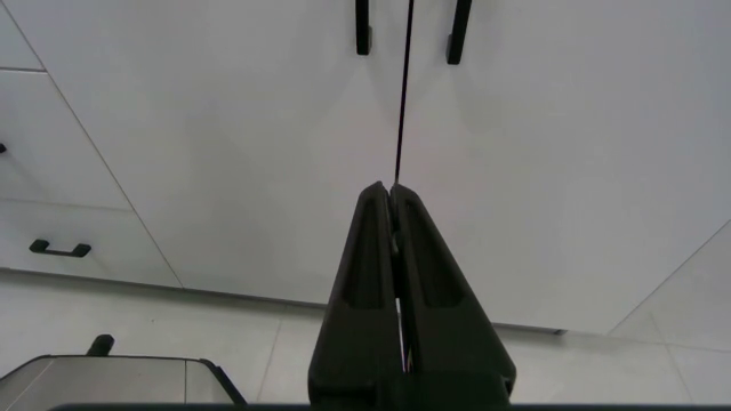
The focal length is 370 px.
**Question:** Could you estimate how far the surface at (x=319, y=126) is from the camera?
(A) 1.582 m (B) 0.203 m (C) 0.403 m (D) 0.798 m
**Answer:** (C) 0.403 m

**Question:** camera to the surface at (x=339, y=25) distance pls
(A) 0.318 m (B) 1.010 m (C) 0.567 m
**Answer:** (A) 0.318 m

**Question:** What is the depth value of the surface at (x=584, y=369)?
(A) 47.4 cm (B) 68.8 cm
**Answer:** (B) 68.8 cm

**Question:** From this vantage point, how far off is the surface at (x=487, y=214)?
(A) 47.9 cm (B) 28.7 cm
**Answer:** (A) 47.9 cm

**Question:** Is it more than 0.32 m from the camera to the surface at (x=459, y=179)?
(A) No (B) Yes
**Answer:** (B) Yes

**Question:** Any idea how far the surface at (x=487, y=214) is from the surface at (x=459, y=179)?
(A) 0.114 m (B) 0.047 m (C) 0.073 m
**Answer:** (C) 0.073 m

